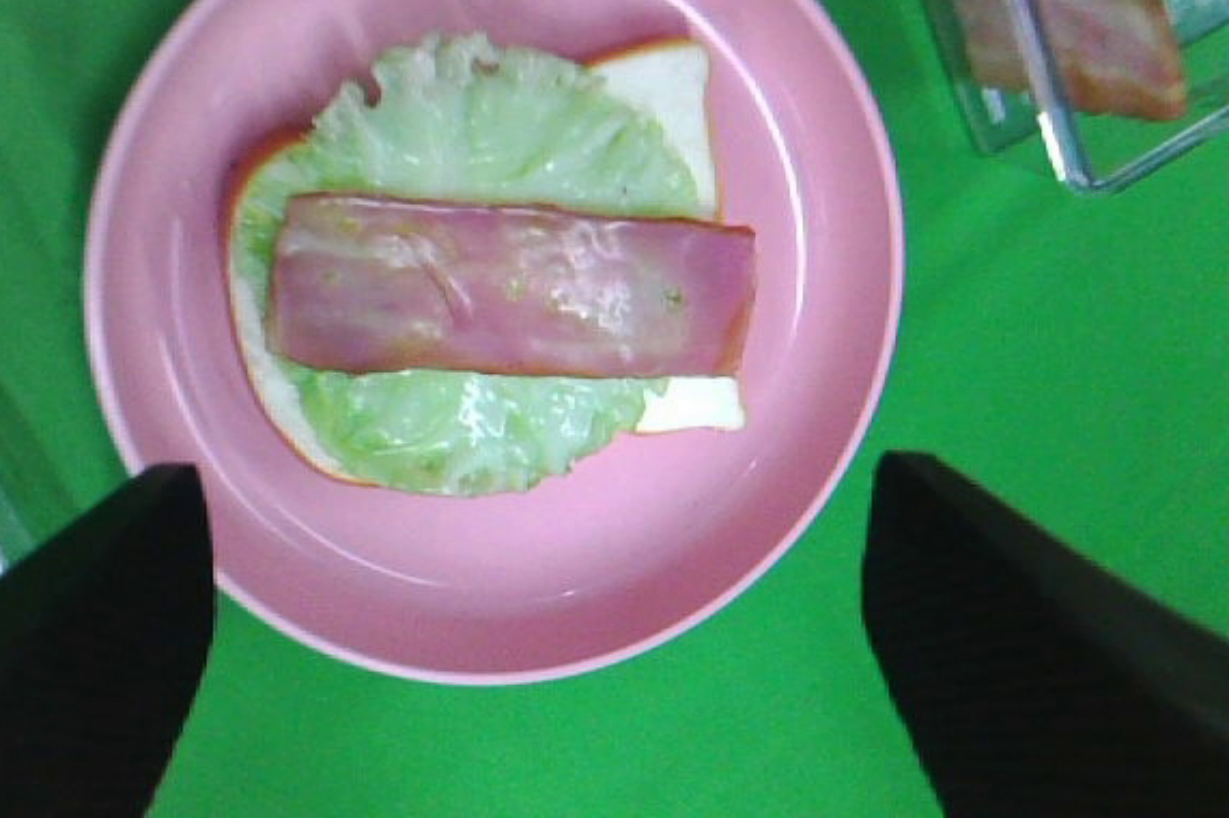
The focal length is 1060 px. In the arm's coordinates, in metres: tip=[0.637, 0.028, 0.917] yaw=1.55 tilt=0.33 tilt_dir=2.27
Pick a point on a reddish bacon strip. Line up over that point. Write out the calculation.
Reddish bacon strip: at (384, 285)
Going straight down, the gripper lands at: (375, 295)
Offset right in the image ≈ 0.002 m
Offset up in the image ≈ 0.003 m
Image right, in the arm's axes = (cos(yaw), sin(yaw)) = (cos(1.55), sin(1.55)) = (0.021, 1.000)
Image up, in the arm's axes = (-sin(yaw), cos(yaw)) = (-1.000, 0.021)
Move = offset right × image right + offset up × image up = 0.002 × (0.021, 1.000) + 0.003 × (-1.000, 0.021) = (-0.003, 0.002) m
New position = tip + move = (0.637, 0.028) + (-0.003, 0.002) = (0.634, 0.030) m
Distance to move = √((-0.003)² + 0.002²) = 0.004 m
Lined up already (within 0.02 m)? 0.004 < 0.02, so yes
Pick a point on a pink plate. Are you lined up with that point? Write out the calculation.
Pink plate: at (556, 580)
Going straight down, the gripper lands at: (375, 295)
Offset right in the image ≈ 0.054 m
Offset up in the image ≈ -0.088 m
Image right, in the arm's axes = (cos(yaw), sin(yaw)) = (cos(1.55), sin(1.55)) = (0.021, 1.000)
Image up, in the arm's axes = (-sin(yaw), cos(yaw)) = (-1.000, 0.021)
Move = offset right × image right + offset up × image up = 0.054 × (0.021, 1.000) + (-0.088) × (-1.000, 0.021) = (0.089, 0.052) m
New position = tip + move = (0.637, 0.028) + (0.089, 0.052) = (0.726, 0.080) m
Distance to move = √(0.089² + 0.052²) = 0.103 m
Lined up (within 0.02 m)? 0.103 ≥ 0.02, so no
